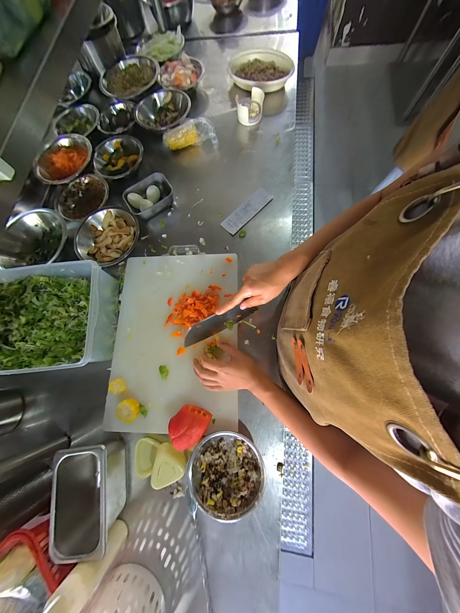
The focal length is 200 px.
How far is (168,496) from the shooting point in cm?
42.3

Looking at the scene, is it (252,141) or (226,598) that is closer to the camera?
(226,598)

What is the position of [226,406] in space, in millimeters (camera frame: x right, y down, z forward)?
(-9, 231, 455)

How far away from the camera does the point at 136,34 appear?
80.4 centimetres

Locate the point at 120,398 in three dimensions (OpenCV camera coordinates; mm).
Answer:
(-249, 211, 452)

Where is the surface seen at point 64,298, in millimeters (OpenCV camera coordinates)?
(-440, -22, 527)

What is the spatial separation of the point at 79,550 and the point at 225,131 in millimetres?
1033

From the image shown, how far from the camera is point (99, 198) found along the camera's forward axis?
2.036ft

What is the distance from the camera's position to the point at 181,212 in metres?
0.595

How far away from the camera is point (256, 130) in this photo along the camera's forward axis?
629mm

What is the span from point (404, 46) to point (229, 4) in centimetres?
191.6

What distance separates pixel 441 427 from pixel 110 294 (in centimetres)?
59.8

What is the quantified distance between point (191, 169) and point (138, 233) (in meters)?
0.271

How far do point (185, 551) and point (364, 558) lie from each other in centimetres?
124.0

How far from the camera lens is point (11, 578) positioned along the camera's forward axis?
33.6 centimetres

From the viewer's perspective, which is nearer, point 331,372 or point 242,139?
point 331,372

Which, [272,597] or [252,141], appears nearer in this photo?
[272,597]

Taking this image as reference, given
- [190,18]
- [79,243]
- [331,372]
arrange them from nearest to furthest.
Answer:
[331,372]
[79,243]
[190,18]

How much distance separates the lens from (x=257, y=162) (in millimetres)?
603

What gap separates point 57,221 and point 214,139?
528mm

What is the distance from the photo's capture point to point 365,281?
0.180m

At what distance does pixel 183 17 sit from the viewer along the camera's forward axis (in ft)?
2.459

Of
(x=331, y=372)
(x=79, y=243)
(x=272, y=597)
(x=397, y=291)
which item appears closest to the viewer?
(x=397, y=291)
